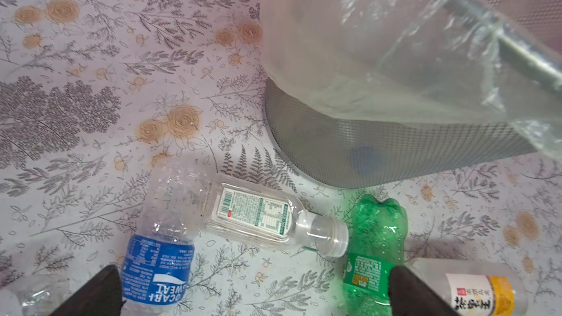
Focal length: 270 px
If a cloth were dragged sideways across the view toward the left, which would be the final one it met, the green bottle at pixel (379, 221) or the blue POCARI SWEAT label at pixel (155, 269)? the blue POCARI SWEAT label
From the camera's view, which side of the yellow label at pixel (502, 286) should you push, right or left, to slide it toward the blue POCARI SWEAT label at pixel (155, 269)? right
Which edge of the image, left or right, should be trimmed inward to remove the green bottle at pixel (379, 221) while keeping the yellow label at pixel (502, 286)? left
